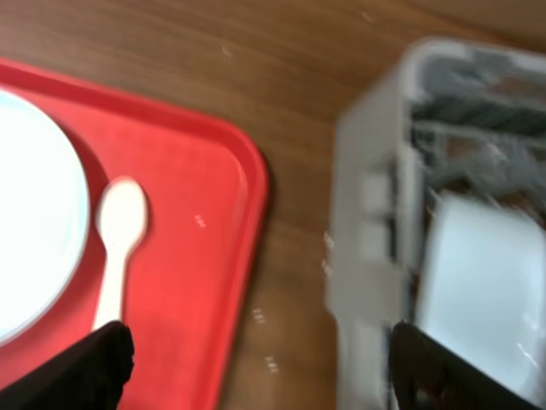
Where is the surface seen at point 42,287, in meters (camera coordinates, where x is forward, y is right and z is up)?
(0.244, -0.157, -0.056)

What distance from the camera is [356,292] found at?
246 millimetres

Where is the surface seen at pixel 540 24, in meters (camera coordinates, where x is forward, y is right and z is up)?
(0.360, 0.257, 0.173)

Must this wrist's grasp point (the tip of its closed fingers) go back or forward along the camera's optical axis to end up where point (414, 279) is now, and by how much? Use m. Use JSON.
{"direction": "forward", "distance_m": 0.110}

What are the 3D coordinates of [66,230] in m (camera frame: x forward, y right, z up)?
(0.253, -0.145, -0.018)

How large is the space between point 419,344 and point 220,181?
22.0cm

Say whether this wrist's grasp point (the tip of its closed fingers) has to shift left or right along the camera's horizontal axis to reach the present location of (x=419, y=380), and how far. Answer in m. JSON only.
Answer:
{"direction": "right", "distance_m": 0.035}

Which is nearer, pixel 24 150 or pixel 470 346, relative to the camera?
pixel 470 346

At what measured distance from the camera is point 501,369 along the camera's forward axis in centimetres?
19.3

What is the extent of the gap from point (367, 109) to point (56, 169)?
225mm

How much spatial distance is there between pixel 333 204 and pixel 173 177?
0.127m

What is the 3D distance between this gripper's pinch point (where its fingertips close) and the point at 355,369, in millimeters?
168

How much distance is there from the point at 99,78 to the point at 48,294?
166 millimetres

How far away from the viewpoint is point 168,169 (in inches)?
10.94

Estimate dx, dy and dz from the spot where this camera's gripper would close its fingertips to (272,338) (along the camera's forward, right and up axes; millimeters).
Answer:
(179, 3, -64)

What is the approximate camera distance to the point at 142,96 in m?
0.286

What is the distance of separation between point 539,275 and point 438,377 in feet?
0.549

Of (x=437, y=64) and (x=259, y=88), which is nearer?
(x=437, y=64)

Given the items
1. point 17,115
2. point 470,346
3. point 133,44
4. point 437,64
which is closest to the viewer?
point 470,346

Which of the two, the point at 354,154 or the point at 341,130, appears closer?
the point at 354,154

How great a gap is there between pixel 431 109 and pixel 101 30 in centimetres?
27.1

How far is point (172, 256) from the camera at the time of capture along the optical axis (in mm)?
268

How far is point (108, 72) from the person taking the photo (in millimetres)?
285

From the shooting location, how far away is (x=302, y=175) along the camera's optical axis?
0.978ft

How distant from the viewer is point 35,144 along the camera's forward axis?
0.845 ft

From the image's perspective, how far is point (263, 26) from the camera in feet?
1.029

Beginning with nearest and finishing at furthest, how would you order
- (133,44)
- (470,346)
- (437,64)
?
(470,346), (437,64), (133,44)
